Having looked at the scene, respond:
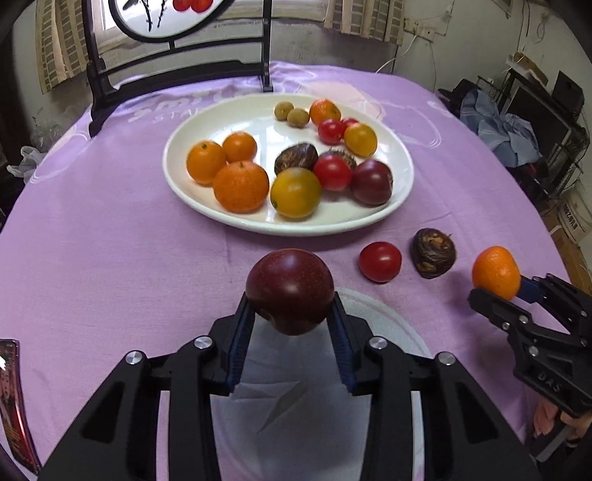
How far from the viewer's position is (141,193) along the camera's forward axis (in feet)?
0.66

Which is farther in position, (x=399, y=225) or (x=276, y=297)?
(x=399, y=225)

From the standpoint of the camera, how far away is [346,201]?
0.20 meters

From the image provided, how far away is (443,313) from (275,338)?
13.6 centimetres

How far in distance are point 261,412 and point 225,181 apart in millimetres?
160

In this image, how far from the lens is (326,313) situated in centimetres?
10.3

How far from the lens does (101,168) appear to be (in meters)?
0.22

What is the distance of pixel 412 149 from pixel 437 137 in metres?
0.09

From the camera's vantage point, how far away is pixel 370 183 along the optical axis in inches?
7.02

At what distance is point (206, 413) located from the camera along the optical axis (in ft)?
0.16

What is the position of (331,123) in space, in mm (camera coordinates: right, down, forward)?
(42, -135, 245)

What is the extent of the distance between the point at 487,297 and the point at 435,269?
54mm

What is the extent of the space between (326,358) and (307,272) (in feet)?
0.25

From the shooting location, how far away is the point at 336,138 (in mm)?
249

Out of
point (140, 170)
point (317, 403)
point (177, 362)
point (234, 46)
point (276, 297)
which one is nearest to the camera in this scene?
point (177, 362)

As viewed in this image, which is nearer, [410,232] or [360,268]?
[360,268]

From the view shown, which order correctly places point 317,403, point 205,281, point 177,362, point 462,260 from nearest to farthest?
point 177,362 → point 317,403 → point 205,281 → point 462,260

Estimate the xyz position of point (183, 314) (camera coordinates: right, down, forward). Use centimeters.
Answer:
(-7.7, 5.1, 14.4)

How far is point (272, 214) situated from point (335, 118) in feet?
0.54

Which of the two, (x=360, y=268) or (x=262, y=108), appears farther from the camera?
(x=262, y=108)

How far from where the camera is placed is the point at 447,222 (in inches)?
8.50

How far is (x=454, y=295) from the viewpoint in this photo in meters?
0.17

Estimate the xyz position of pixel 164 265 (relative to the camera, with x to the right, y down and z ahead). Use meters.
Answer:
(-0.103, 0.019, 0.162)
